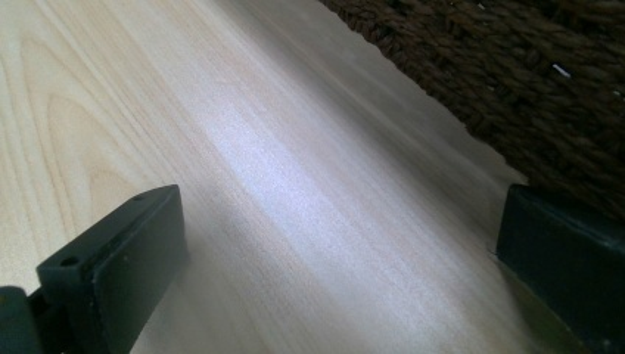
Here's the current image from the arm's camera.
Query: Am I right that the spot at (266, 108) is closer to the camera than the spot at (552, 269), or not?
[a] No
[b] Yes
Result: a
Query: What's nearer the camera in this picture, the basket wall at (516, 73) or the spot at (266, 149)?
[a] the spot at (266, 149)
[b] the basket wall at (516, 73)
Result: b
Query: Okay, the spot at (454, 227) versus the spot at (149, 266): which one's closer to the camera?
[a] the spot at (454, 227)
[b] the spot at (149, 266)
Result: b
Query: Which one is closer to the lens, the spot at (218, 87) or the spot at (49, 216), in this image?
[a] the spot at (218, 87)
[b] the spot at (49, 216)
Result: b
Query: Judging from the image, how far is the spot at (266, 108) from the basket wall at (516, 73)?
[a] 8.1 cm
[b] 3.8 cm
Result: a
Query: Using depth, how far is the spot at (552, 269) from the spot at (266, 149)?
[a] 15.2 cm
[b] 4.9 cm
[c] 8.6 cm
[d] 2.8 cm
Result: c
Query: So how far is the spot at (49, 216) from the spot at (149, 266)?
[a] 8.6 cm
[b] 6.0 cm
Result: b
